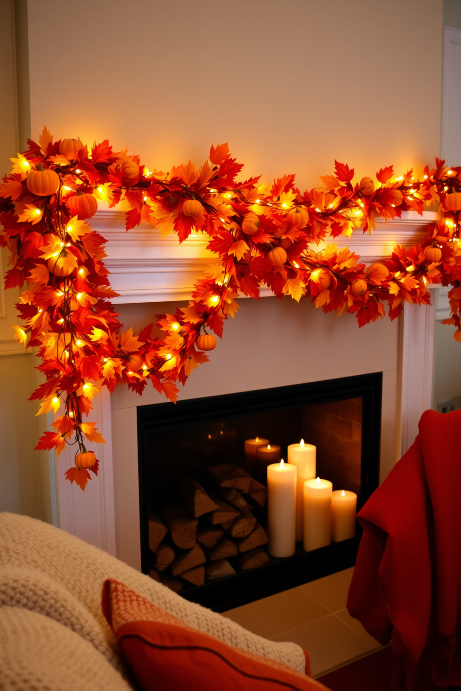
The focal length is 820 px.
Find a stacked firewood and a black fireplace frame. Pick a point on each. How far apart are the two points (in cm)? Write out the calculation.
Stacked firewood: at (209, 529), depth: about 241.2 cm
Black fireplace frame: at (242, 407), depth: about 230.0 cm
Gap across the image: about 38.1 cm
Depth gap = 241.2 - 230.0 = 11.2 cm
Total distance = sqrt(gap across the image^2 + depth gap^2) = sqrt(38.1^2 + 11.2^2) = 39.7 cm
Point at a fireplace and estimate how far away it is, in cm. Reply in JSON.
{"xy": [225, 443], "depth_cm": 245.7}
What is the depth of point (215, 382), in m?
2.22
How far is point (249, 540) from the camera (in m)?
2.45
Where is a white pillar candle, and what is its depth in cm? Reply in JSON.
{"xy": [303, 474], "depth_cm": 254.6}
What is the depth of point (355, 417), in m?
2.58
